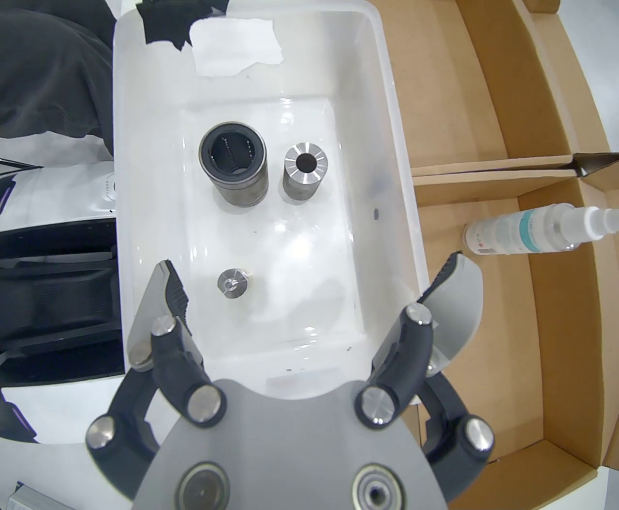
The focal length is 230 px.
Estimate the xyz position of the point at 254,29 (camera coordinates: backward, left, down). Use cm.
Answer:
(-17.7, 3.9, -17.3)

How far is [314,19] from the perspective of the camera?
174mm

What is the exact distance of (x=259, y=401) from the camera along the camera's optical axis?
2.28 inches

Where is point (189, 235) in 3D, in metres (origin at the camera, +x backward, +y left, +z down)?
(-0.234, 0.115, -0.009)

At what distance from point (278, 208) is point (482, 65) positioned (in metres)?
0.34

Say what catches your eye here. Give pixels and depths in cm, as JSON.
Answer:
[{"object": "silver slotted sleeve", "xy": [304, 170], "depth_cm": 21.2}, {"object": "small white spray bottle", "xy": [531, 231], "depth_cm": 18.4}, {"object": "large dark linear bearing", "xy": [233, 164], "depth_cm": 23.1}]

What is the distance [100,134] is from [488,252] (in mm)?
664

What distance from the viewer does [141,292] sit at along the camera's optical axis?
150 millimetres

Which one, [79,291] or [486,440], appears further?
[79,291]

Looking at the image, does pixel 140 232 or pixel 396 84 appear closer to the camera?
pixel 140 232

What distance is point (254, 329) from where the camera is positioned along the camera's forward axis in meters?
0.23

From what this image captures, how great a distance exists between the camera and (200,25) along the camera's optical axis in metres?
0.17

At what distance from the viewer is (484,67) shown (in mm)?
283

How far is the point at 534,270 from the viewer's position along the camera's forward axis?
0.26 metres

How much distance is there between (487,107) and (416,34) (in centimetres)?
13.3

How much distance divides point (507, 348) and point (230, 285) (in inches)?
12.73

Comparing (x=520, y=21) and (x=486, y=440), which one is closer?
(x=486, y=440)

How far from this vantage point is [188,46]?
0.593 feet
